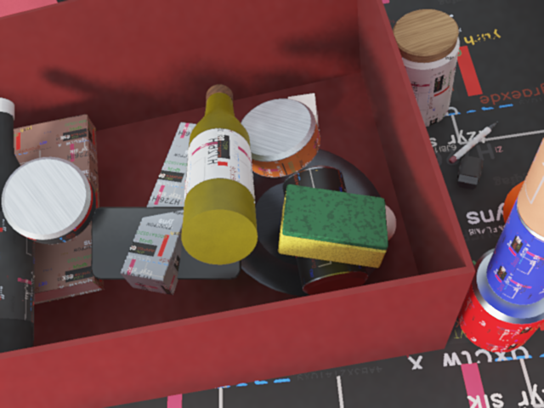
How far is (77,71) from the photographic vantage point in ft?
2.275

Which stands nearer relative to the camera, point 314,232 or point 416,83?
point 314,232

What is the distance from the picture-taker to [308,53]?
2.352 feet

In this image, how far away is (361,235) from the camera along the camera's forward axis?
45.0cm

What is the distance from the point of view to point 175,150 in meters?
0.603

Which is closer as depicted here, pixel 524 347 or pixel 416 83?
pixel 524 347

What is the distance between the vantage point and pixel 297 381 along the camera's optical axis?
57.7cm

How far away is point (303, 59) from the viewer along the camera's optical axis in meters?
0.725

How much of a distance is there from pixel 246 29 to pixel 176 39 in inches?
3.49

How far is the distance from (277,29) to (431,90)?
0.204m

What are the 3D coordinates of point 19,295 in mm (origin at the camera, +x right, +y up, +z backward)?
(-249, -90, -532)

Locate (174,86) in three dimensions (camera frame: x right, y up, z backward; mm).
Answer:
(-134, 162, -738)

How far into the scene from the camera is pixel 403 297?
40.6 cm

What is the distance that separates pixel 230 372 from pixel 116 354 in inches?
5.54

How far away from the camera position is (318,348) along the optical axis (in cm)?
50.2

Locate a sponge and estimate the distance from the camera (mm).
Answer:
(333,226), 453 mm

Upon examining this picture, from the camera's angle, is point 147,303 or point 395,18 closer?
point 147,303

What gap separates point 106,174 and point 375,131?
0.375 metres
